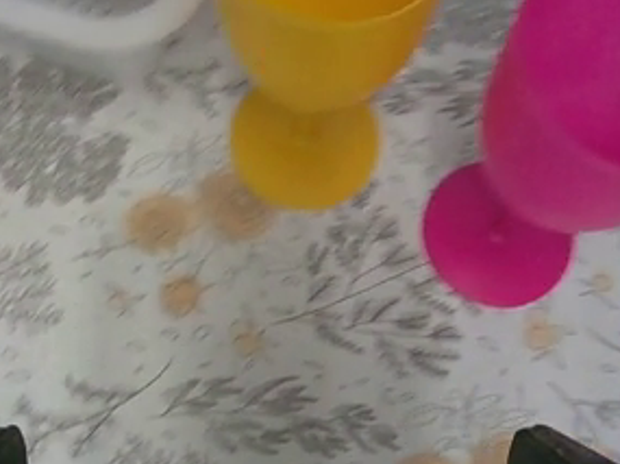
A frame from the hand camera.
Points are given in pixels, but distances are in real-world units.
[INFO] distance the point at [98, 205] to the point at [447, 245]: 17cm
[INFO] distance the point at [266, 142] to the point at [120, 86]: 8cm
[INFO] distance the point at [118, 351] to the point at [194, 423]: 5cm
[INFO] the point at [98, 205] depth: 42cm
[INFO] distance camera to the point at [266, 142]: 43cm
[INFO] the point at [194, 423] depth value: 38cm
[INFO] viewer distance to the point at [460, 194]: 42cm
[INFO] camera range to the point at [120, 86]: 44cm
